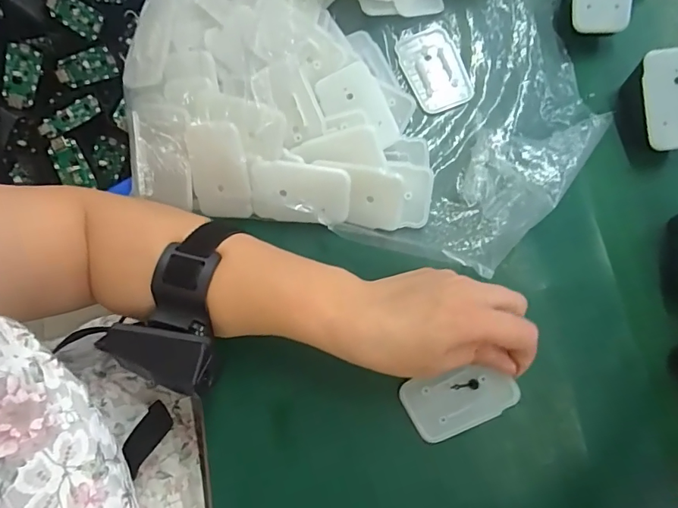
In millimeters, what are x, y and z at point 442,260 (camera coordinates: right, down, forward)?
(67, 4, 296)

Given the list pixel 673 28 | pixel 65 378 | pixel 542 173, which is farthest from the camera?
pixel 673 28

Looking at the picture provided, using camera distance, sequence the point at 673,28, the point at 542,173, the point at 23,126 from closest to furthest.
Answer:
1. the point at 542,173
2. the point at 673,28
3. the point at 23,126

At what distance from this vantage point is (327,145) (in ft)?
1.044

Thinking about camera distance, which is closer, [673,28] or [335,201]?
[335,201]

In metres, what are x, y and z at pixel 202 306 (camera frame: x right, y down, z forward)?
(-0.081, 0.032, 0.275)

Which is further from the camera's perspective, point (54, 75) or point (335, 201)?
point (54, 75)

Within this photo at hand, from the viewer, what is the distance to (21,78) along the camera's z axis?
472 millimetres

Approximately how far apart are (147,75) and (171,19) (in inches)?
1.73

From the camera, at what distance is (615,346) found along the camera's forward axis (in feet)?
1.015

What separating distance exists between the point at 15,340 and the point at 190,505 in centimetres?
18.0

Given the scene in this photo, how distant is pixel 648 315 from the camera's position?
315mm

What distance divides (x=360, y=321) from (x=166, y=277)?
0.118m

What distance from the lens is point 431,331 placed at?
0.832 feet

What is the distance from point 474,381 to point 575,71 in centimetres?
25.5

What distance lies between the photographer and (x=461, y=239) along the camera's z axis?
1.046ft

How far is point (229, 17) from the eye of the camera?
1.092 feet

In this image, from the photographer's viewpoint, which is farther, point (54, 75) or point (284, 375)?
point (54, 75)

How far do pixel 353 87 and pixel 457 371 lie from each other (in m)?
0.212

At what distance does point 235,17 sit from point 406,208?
0.613 ft

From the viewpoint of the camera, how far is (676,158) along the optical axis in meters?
0.342

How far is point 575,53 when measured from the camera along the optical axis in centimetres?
36.2

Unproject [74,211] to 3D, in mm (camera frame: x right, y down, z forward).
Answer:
(-163, -26, 283)
